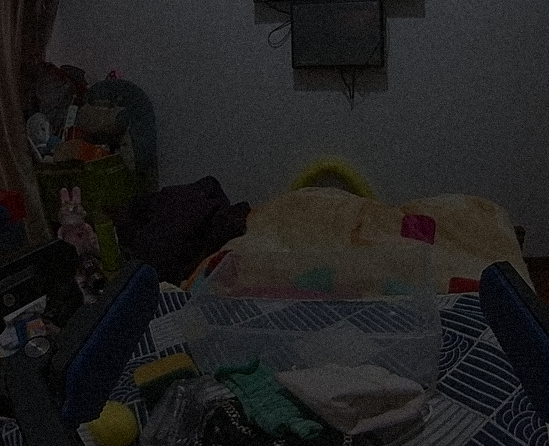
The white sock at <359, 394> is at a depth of 26 cm.
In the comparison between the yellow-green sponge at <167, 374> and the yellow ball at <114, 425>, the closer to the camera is the yellow ball.
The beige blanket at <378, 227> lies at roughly 87 cm from the camera.
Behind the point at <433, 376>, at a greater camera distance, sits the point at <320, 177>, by 138 cm.
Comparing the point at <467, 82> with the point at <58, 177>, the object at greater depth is the point at <58, 177>.
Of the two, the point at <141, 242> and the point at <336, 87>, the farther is the point at <336, 87>.
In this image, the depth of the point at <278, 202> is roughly 103 cm.
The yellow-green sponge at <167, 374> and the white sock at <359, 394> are 19 cm apart.
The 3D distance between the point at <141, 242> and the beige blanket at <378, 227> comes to 57 cm.
